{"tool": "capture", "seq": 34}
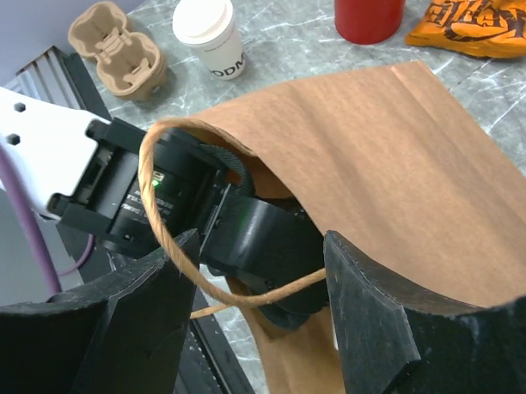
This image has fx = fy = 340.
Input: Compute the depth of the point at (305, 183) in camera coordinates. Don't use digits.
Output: one hundred seventy-nine millimetres
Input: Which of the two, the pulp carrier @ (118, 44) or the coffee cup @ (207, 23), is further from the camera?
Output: the pulp carrier
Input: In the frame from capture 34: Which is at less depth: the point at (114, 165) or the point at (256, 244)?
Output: the point at (256, 244)
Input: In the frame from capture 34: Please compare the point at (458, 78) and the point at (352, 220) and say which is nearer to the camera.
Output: the point at (352, 220)
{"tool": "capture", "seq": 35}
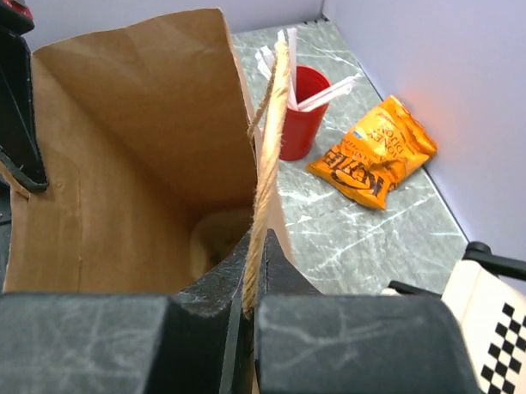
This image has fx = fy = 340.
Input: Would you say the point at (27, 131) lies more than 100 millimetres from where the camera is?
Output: yep
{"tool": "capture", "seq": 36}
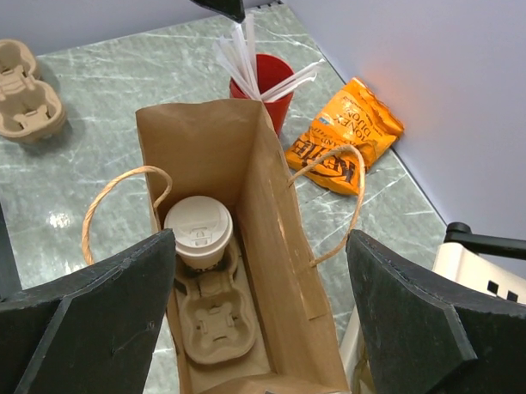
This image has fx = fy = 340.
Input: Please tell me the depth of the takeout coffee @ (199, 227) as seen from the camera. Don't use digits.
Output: four hundred forty-eight millimetres
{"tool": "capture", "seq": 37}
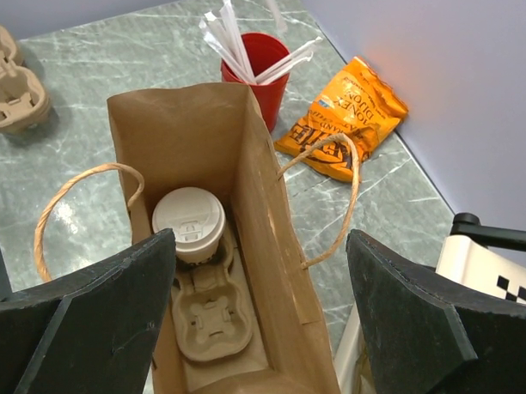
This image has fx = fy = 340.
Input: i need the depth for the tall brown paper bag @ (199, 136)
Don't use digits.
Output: three hundred fifty-two millimetres
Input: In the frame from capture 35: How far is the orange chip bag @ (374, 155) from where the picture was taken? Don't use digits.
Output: six hundred seventy-five millimetres
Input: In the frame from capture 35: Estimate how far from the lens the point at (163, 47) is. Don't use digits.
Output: two hundred twenty-one millimetres
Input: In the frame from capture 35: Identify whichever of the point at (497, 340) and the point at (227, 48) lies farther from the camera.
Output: the point at (497, 340)
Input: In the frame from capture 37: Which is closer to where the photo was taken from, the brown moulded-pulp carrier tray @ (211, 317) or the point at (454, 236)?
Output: the point at (454, 236)
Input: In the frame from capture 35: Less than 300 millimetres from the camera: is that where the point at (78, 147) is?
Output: yep
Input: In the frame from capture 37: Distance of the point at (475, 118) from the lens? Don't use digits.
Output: five hundred seventeen millimetres
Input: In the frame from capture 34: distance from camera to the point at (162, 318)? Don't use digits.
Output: ninety-nine millimetres
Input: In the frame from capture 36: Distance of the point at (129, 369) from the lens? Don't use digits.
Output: one hundred two millimetres
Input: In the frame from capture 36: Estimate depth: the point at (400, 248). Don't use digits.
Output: six hundred twenty millimetres
